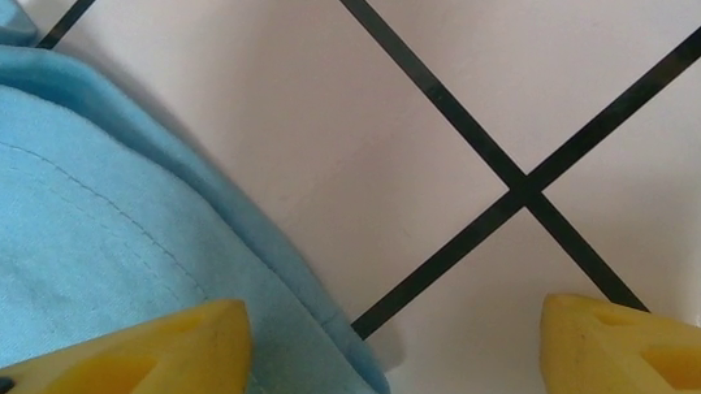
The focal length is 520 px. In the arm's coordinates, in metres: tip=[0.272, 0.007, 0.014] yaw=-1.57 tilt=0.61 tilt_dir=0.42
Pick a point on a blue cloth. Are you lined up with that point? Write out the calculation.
Blue cloth: at (103, 228)
Spot straight below the gripper: (403, 315)
Gap right in the image ≈ -0.069 m
Gap up in the image ≈ 0.017 m
Image right, in the arm's axes = (cos(yaw), sin(yaw)) = (cos(-1.57), sin(-1.57)) = (0.001, -1.000)
Image up, in the arm's axes = (-sin(yaw), cos(yaw)) = (1.000, 0.001)
Move = gap right × image right + gap up × image up = -0.069 × (0.001, -1.000) + 0.017 × (1.000, 0.001) = (0.017, 0.069) m
Goal = tip + move = (0.272, 0.007) + (0.017, 0.069) = (0.289, 0.076) m
Length of the move = √(0.017² + 0.069²) = 0.071 m
Lined up (within 0.02 m)? 0.071 ≥ 0.02, so no
